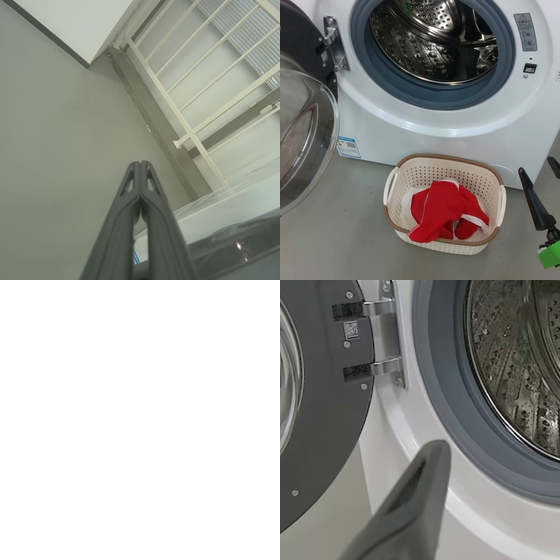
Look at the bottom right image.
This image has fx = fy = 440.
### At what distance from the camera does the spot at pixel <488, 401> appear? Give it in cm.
The depth is 62.0 cm.

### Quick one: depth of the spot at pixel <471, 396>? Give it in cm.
Its depth is about 60.3 cm.

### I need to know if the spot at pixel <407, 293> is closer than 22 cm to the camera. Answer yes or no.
No.

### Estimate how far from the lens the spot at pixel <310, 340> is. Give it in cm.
It's about 53.3 cm away.

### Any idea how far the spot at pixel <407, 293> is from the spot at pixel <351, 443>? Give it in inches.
Roughly 8.0 in.

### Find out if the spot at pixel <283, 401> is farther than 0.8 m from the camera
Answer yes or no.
No.

